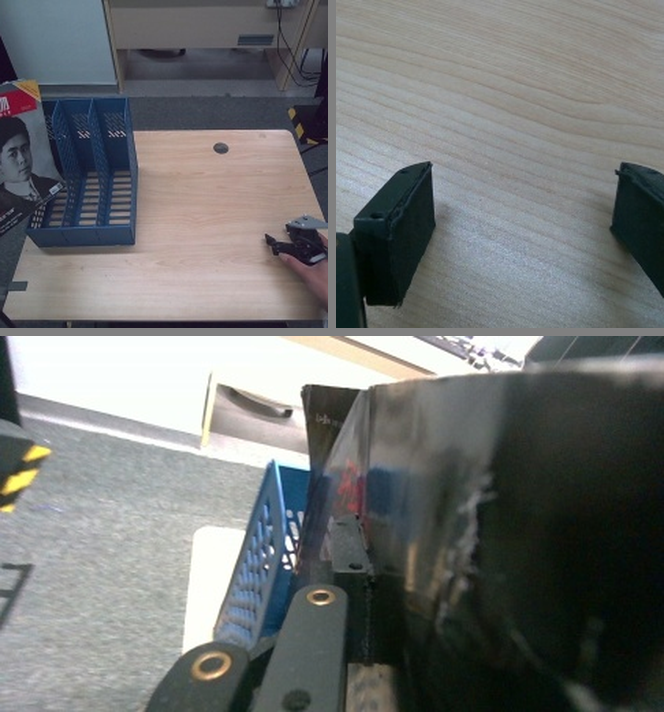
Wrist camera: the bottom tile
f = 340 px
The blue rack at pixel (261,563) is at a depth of 9.6 inches.
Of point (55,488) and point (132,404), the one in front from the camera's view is point (55,488).
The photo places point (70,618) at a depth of 36.5 inches.
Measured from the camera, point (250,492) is 61.0 inches away.
